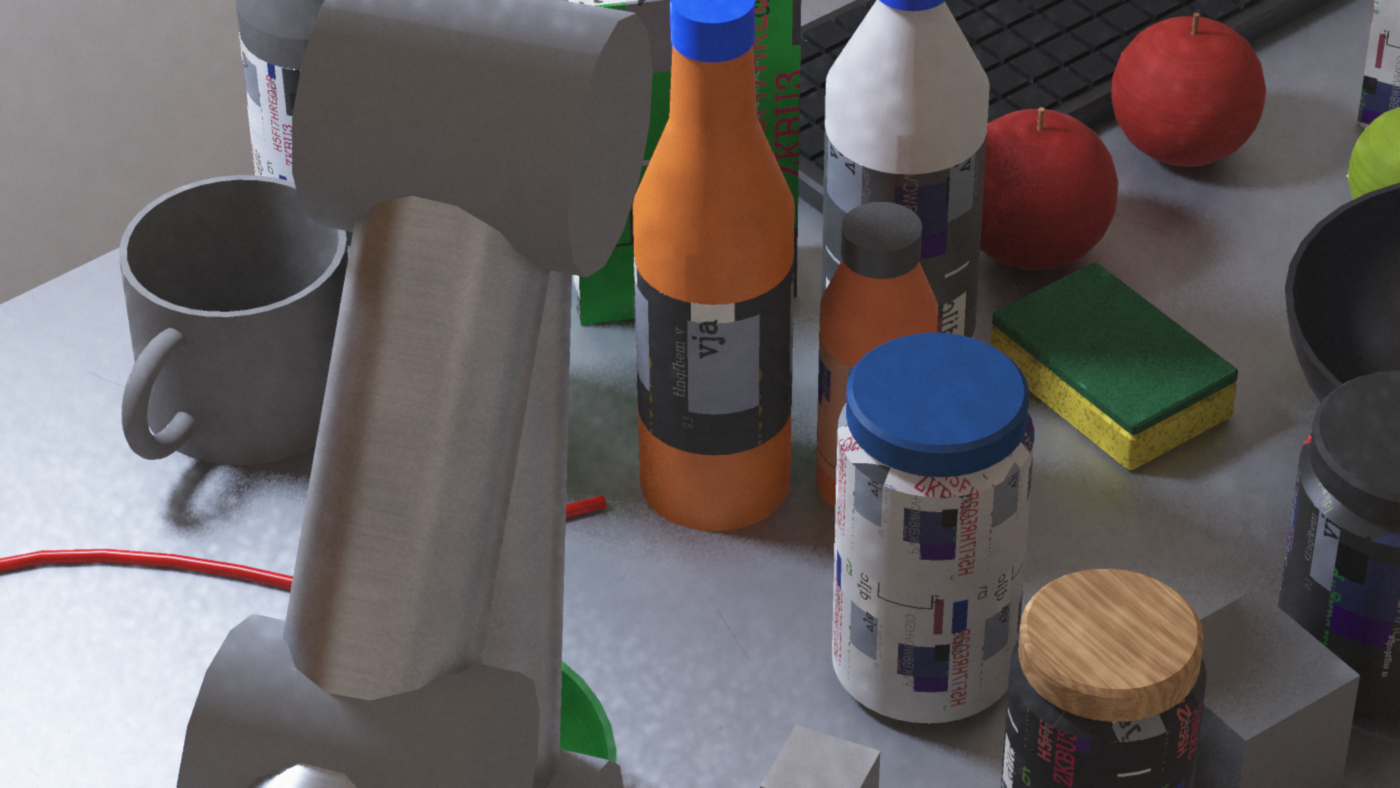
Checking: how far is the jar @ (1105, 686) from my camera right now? Roughly 1.13 m from the viewpoint.
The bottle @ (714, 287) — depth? Maybe 1.29 m.
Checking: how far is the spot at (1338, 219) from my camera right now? 1.42 m.
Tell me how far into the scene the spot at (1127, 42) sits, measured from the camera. Roughly 1.59 m.
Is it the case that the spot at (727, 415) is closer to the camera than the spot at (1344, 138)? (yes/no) yes
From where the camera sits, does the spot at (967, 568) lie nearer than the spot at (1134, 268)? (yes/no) yes
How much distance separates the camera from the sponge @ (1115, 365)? It's 1.40 m away.
